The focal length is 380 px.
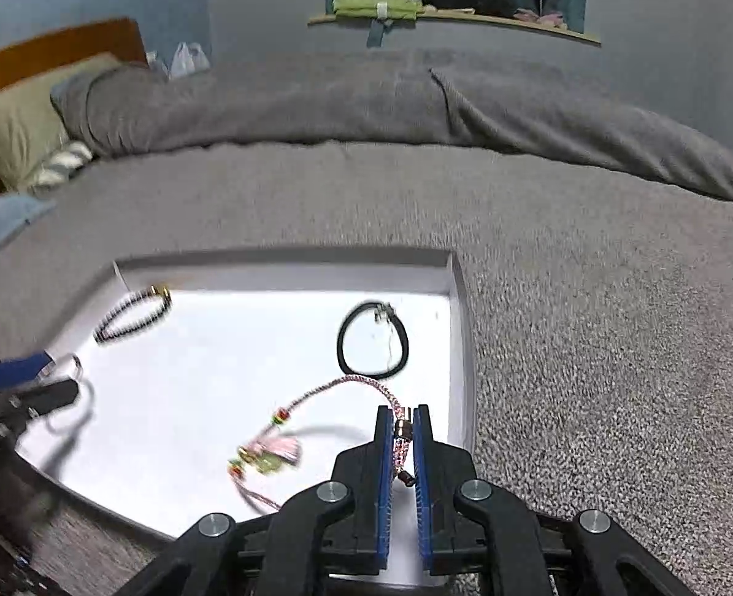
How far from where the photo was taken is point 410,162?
0.490 m

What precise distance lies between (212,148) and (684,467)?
80.0 cm

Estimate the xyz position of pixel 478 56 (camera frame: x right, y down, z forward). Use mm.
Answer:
(317, -738, 938)

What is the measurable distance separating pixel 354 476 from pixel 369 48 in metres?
2.216

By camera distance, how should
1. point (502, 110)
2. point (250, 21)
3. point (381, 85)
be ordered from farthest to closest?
point (250, 21), point (381, 85), point (502, 110)

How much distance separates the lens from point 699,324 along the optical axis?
20.4cm

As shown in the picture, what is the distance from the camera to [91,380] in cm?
21.6

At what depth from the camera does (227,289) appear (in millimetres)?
275

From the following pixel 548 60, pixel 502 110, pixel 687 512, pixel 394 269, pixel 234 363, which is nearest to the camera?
pixel 687 512

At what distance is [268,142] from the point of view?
2.085ft

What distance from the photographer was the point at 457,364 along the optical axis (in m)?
0.184

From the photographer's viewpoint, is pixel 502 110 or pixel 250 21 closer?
pixel 502 110

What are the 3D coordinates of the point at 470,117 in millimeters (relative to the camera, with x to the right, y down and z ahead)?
(155, -283, 524)

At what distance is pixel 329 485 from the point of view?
0.075m

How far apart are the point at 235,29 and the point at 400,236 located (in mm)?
2303

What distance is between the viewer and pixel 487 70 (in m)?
0.861

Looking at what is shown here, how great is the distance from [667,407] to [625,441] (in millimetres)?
42

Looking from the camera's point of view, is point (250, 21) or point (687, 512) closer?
point (687, 512)

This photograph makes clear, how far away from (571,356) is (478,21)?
6.973ft

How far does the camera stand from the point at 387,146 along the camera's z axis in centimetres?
56.1

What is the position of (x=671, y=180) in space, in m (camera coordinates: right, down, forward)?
(0.491, -0.208, 0.449)

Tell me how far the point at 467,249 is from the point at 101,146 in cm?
99.6

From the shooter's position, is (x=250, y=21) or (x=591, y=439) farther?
(x=250, y=21)
